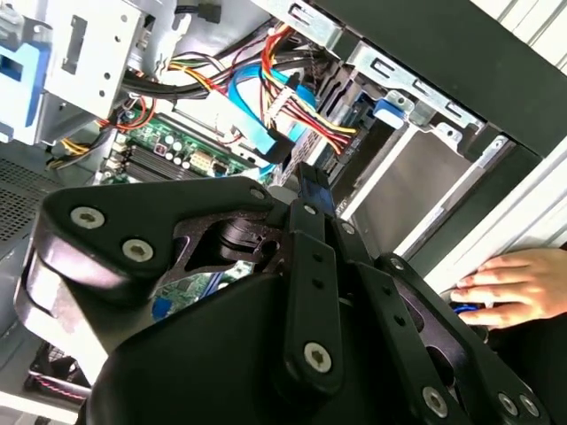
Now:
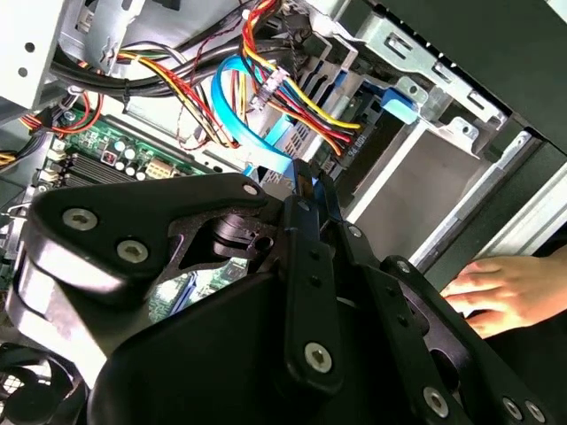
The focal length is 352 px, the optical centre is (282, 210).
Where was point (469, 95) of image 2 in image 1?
[447, 106]
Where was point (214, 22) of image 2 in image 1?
[249, 32]
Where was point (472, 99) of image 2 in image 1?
[450, 109]
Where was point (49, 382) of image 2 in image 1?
hidden
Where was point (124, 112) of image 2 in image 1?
[173, 110]
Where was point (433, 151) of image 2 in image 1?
[439, 148]
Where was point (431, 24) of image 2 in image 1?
[408, 51]
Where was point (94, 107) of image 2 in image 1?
[149, 107]
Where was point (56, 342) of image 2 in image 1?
on the gripper
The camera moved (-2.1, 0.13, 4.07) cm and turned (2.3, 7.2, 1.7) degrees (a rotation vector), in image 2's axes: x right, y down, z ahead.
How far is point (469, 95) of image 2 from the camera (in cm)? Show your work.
Same point in image 1: (447, 106)
Lens distortion: small
Corrected for the turn = (447, 106) rotated by (-2.3, -7.2, -1.7) degrees = (392, 122)
Disparity in x = 392 − 469 = -77 px
Pixels from centre = 392 − 282 = 110 px
Depth = (focal length × move right − pixels from centre × move ahead) / disparity = (352 × (-2.1) − 110 × 4.07) / (-77) = (-739.2 − 447.7) / (-77) = -1186.9 / (-77) = 15.4 cm
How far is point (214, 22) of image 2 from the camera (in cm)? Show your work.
Same point in image 1: (249, 32)
Lens distortion: small
Corrected for the turn = (249, 32) rotated by (-2.3, -7.2, -1.7) degrees = (200, 48)
Disparity in y = 48 − 22 = 26 px
Pixels from centre = 48 − 210 = -162 px
Depth = (focal length × move down − pixels from centre × move ahead) / disparity = (352 × 0.13 − (-162) × 4.07) / 26 = (45.76 − (-659.34)) / 26 = 705.1 / 26 = 27.1 cm
